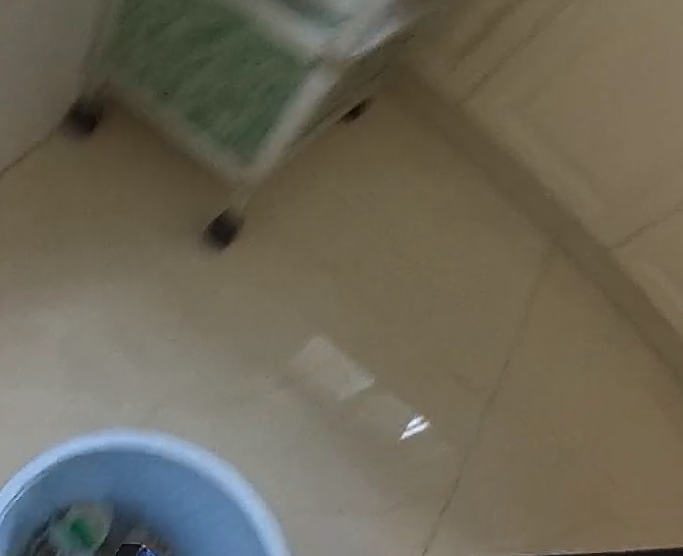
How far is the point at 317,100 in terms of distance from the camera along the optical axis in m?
0.76

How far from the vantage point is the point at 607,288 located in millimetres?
1282

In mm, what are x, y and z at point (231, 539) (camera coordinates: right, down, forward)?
(-100, 231, 519)

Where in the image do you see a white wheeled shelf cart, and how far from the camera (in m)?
(278,7), 0.682 m

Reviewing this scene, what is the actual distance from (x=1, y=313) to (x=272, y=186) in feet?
1.51

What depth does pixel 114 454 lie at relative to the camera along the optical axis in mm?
514

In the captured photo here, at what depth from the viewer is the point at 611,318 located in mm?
1250

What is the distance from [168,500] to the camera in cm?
55.5

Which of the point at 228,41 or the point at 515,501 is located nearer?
the point at 228,41

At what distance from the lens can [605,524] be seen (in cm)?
98.8

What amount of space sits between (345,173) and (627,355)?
0.69m

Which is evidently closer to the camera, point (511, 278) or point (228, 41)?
point (228, 41)

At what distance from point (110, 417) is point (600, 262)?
1.01 metres

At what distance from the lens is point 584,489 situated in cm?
100.2

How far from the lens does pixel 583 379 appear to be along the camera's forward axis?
3.680 feet

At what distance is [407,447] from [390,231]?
0.37 m

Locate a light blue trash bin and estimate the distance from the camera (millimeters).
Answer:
(239, 552), 511 millimeters

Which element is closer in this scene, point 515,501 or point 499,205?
point 515,501

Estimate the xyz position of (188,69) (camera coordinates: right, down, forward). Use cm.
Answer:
(-20.1, -28.6, 79.6)
